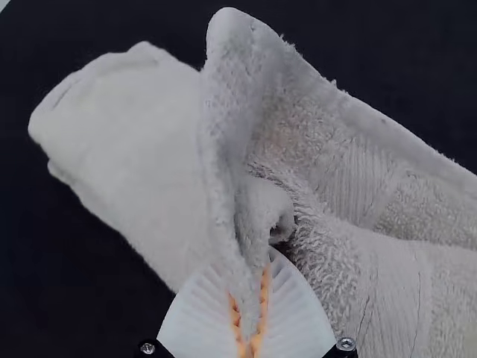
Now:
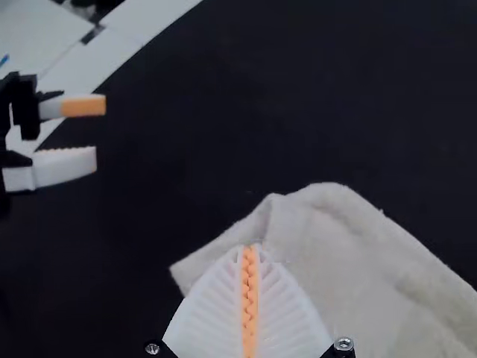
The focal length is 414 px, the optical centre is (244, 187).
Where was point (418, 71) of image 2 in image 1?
out of view
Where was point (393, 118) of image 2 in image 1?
out of view
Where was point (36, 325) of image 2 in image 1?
out of view
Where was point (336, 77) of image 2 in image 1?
out of view
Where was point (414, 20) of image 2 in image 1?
out of view
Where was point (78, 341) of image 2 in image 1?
out of view
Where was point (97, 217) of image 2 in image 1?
out of view
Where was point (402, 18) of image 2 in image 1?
out of view
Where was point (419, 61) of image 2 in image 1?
out of view
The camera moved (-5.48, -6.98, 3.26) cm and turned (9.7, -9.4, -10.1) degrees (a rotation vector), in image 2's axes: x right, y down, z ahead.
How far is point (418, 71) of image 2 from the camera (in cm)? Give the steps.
In image 1: out of view, so can't triangulate
Depth by eye ≈ 29.5 cm
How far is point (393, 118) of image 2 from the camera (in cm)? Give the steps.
In image 1: out of view, so can't triangulate
Depth by eye ≈ 27.9 cm
